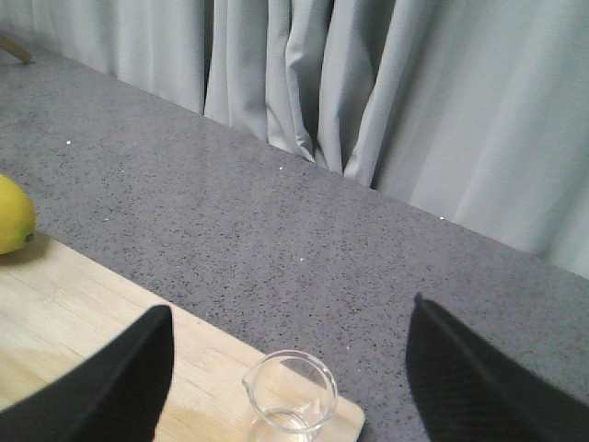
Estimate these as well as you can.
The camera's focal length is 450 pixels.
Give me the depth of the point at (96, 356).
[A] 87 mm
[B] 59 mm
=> [A] 87 mm
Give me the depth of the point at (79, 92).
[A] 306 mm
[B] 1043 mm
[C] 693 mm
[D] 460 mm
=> [C] 693 mm
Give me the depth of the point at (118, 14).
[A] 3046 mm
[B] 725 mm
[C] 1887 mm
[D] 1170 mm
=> [B] 725 mm
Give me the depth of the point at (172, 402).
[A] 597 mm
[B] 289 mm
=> [B] 289 mm
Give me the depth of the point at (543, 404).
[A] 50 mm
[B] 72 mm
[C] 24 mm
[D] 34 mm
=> [B] 72 mm
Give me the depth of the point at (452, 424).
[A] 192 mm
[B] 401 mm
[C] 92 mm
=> [C] 92 mm
